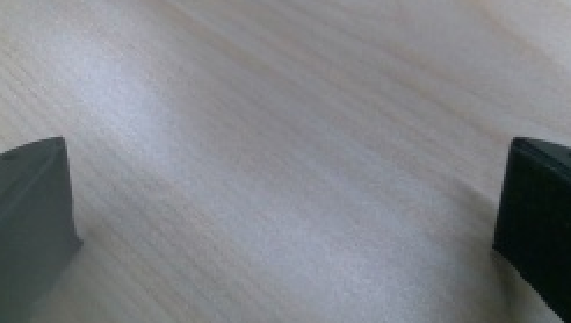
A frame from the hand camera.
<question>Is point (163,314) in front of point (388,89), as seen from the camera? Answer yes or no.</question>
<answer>yes</answer>
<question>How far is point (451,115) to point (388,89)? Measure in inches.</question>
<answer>Just about 0.6 in.</answer>
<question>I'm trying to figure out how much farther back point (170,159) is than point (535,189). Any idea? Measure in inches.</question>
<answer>I'd say 1.0 in.</answer>
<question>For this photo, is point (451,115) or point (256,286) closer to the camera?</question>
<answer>Point (256,286) is the nearer one.</answer>
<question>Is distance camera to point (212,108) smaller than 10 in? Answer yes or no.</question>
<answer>yes</answer>
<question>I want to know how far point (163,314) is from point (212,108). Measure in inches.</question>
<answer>Approximately 1.8 in.</answer>
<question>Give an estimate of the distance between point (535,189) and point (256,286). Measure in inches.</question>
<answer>I'd say 2.0 in.</answer>
